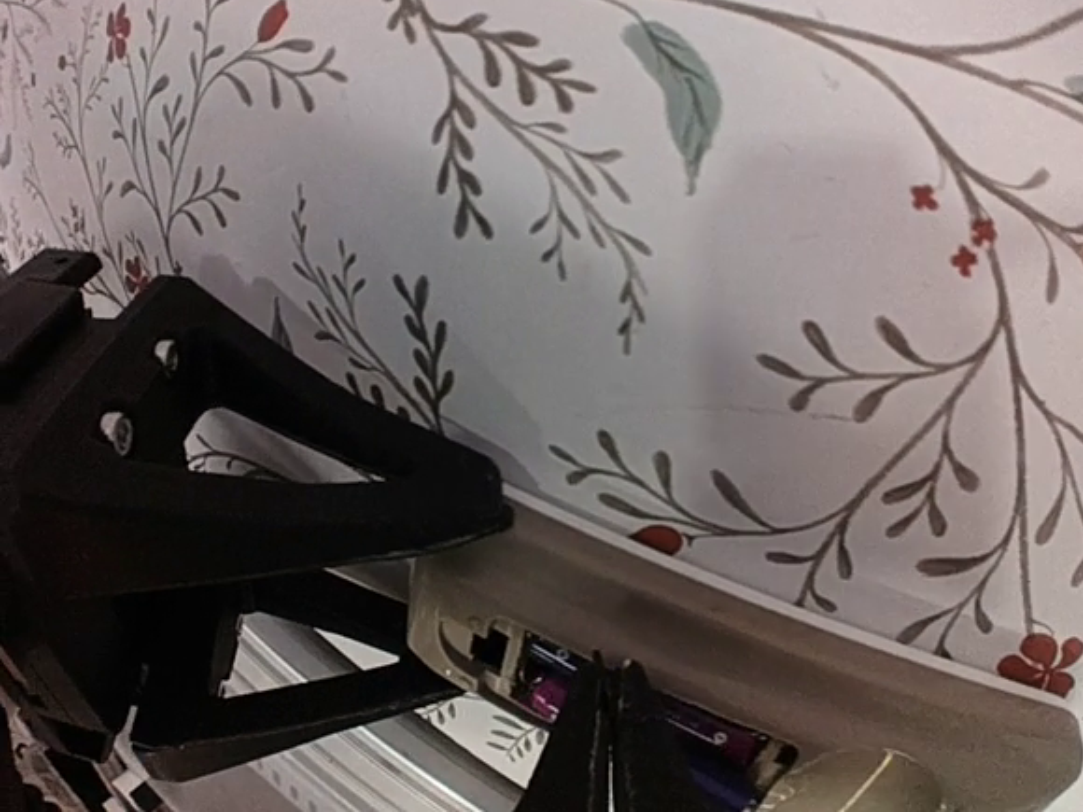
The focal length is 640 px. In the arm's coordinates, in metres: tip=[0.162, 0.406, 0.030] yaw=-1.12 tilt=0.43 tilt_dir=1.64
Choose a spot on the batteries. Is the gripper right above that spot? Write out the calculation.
Batteries: pixel (695, 725)
Spot straight below the gripper: (656, 604)
Gap right in the image ≈ 0.014 m
Gap up in the image ≈ -0.009 m
Image right, in the arm's axes = (cos(yaw), sin(yaw)) = (cos(-1.12), sin(-1.12)) = (0.436, -0.900)
Image up, in the arm's axes = (-sin(yaw), cos(yaw)) = (0.900, 0.436)
Move = gap right · image right + gap up · image up = 0.014 · (0.436, -0.900) + (-0.009) · (0.900, 0.436) = (-0.002, -0.017) m
New position = tip + move = (0.162, 0.406) + (-0.002, -0.017) = (0.160, 0.389) m
Length of the move = √((-0.002)² + (-0.017)²) = 0.017 m
Lined up (within 0.02 m)? 0.017 < 0.02, so yes
